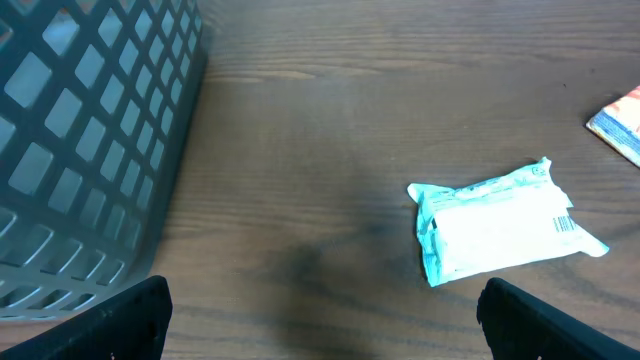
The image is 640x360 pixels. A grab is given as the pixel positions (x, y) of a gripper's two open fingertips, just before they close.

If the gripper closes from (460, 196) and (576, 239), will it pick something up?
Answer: No

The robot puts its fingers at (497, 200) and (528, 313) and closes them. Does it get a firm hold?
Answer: No

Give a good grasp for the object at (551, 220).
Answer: [[477, 176], [522, 281]]

